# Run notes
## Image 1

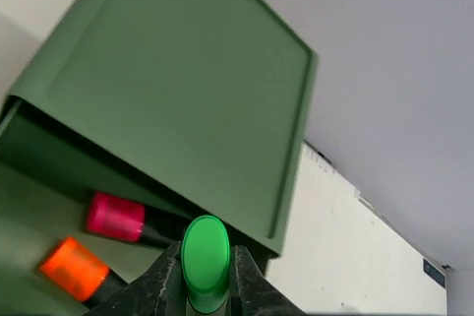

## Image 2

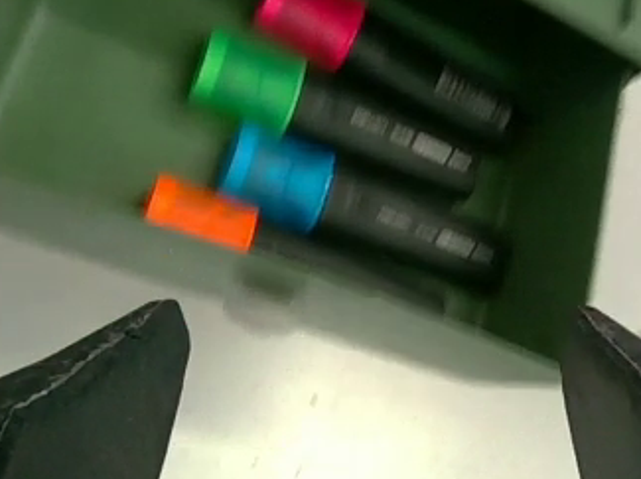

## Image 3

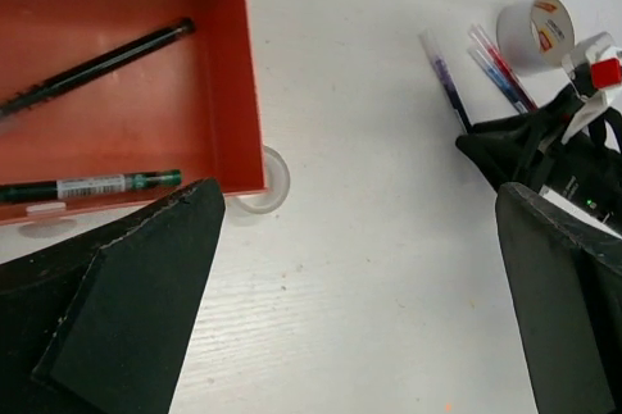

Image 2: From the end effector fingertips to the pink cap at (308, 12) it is 15 cm.
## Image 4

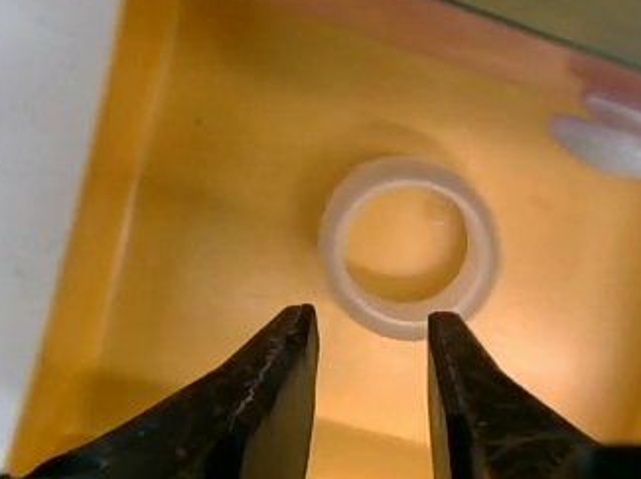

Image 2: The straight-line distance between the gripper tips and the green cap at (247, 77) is 12 cm.
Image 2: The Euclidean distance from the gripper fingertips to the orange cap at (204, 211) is 10 cm.
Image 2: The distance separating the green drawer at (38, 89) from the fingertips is 15 cm.
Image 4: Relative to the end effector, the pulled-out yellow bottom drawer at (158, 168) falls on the left.
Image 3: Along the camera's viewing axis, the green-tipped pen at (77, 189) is 24 cm out.
